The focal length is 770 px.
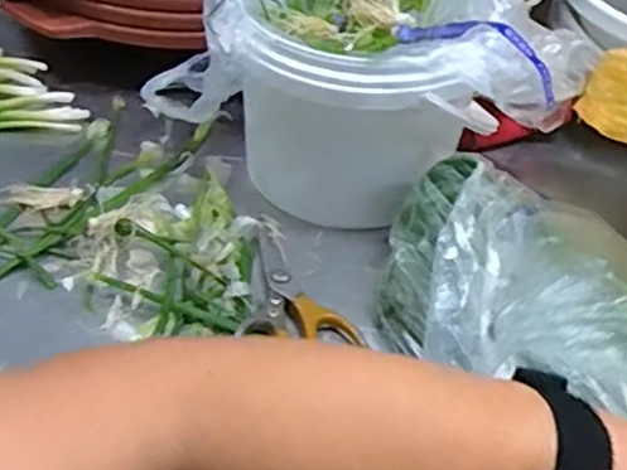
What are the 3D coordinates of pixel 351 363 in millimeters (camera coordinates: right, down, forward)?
(14, 49, 296)

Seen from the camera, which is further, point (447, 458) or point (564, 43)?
point (564, 43)

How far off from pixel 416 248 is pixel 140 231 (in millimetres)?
205

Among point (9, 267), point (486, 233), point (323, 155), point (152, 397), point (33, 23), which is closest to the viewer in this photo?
point (152, 397)

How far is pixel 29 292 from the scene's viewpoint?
0.541m

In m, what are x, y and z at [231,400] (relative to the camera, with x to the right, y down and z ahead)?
(-0.030, 0.059, 0.276)

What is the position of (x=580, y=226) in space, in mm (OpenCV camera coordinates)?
(162, -6, 487)

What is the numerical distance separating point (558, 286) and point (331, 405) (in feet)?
0.606

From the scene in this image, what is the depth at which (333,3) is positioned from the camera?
0.608 metres

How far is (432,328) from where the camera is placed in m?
0.472

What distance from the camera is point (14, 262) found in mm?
556

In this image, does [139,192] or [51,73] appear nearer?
[139,192]

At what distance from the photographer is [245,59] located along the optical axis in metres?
0.546

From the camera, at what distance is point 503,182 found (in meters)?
0.518

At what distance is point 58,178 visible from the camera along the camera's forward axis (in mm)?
636

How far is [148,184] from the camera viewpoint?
63.9 cm

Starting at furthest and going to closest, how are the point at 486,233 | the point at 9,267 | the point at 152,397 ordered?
the point at 9,267 → the point at 486,233 → the point at 152,397

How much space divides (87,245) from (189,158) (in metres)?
0.134

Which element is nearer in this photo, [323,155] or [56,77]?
[323,155]

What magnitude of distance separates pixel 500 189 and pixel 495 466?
0.259m

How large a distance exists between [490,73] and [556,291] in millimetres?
171

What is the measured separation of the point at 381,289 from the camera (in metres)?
0.546

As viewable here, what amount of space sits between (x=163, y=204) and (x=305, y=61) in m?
0.174
